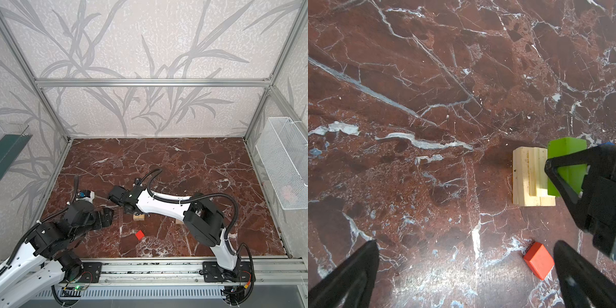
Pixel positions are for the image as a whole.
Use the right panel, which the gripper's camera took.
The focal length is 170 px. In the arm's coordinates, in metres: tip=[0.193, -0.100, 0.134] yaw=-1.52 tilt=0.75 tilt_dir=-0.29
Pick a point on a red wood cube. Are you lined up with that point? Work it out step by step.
Red wood cube: at (538, 259)
Going straight down, the gripper lands at: (433, 222)
Offset right in the image ≈ 0.140 m
Offset up in the image ≈ -0.048 m
Image right, in the arm's axes = (cos(yaw), sin(yaw)) = (cos(-1.52), sin(-1.52)) = (0.051, -0.999)
Image up, in the arm's axes = (-sin(yaw), cos(yaw)) = (0.999, 0.051)
Move = offset right × image right + offset up × image up = 0.140 × (0.051, -0.999) + (-0.048) × (0.999, 0.051) = (-0.041, -0.142) m
Target = tip + move = (0.193, -0.100) + (-0.041, -0.142) = (0.152, -0.242) m
Distance to move = √((-0.041)² + (-0.142)²) = 0.148 m
Lined up (within 0.02 m)? 0.148 ≥ 0.02, so no
